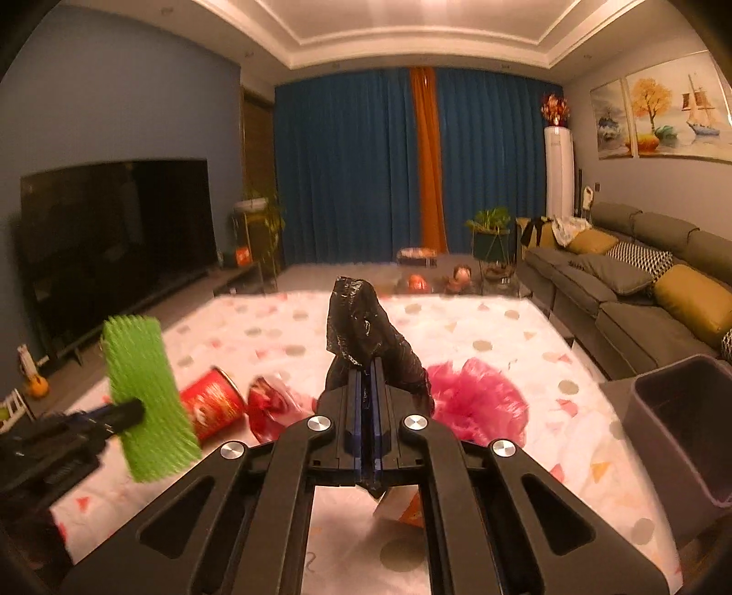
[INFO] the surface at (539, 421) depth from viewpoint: 0.8 ft
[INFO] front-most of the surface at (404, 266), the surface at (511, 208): the surface at (404, 266)
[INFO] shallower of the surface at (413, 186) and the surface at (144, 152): the surface at (144, 152)
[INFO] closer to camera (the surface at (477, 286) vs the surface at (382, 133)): the surface at (477, 286)
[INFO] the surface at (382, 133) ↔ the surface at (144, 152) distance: 8.0 ft
